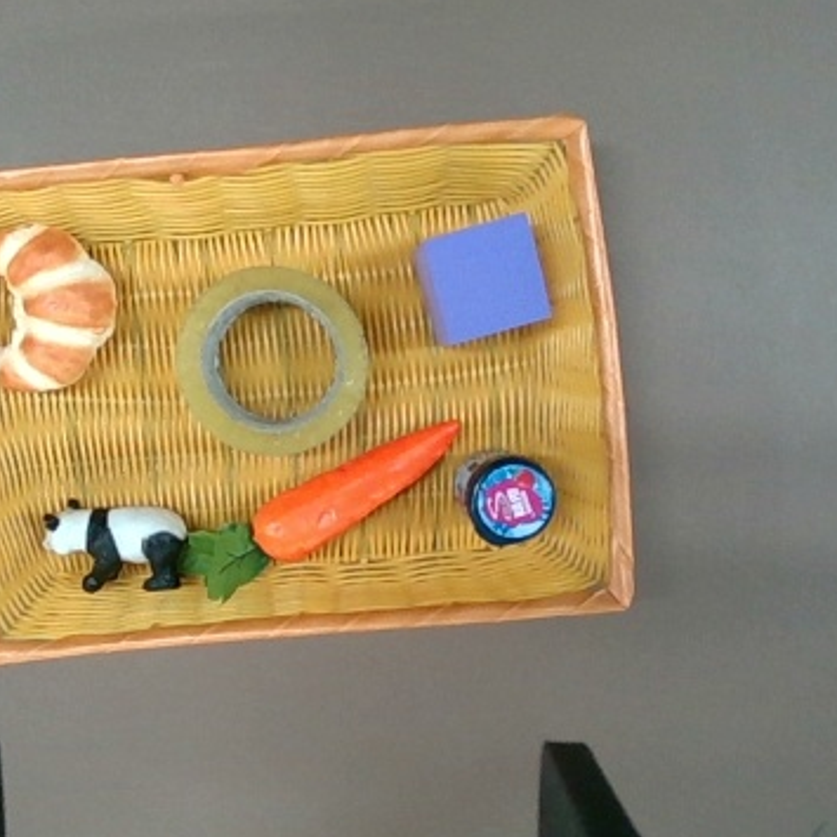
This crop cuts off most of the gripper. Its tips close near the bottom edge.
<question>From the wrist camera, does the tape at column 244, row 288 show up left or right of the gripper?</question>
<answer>left</answer>
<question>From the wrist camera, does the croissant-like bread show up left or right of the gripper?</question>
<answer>left</answer>
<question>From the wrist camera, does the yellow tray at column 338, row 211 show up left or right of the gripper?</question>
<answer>right</answer>
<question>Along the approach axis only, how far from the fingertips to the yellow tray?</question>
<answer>16.2 in</answer>
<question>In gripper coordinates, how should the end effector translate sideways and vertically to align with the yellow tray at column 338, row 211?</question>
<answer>right 0.6 in; up 6.8 in</answer>
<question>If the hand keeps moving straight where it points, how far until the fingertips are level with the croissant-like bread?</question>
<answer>14.8 in</answer>
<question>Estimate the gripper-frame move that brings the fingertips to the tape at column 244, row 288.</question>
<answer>left 1.5 in; up 4.9 in; forward 14.8 in</answer>
